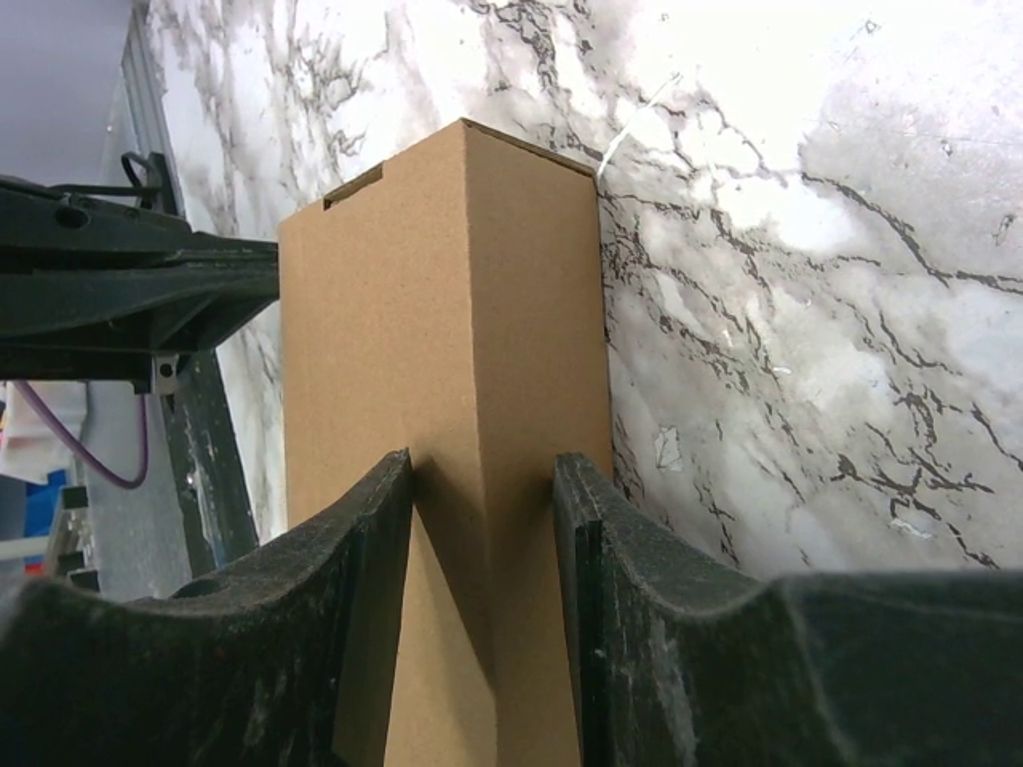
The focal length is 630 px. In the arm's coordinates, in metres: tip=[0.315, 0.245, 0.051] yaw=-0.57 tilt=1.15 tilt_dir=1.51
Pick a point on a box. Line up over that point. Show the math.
Box: at (441, 296)
Spot straight below the gripper: (485, 463)
Gap right in the image ≈ -0.001 m
Gap up in the image ≈ 0.039 m
Image right, in the arm's axes = (cos(yaw), sin(yaw)) = (cos(-0.57), sin(-0.57)) = (0.842, -0.540)
Image up, in the arm's axes = (-sin(yaw), cos(yaw)) = (0.540, 0.842)
Move = gap right · image right + gap up · image up = -0.001 · (0.842, -0.540) + 0.039 · (0.540, 0.842) = (0.020, 0.033) m
Goal = tip + move = (0.315, 0.245) + (0.020, 0.033) = (0.335, 0.278) m
Length of the move = √(0.020² + 0.033²) = 0.039 m
Lined up already (within 0.02 m)? 0.039 ≥ 0.02, so no
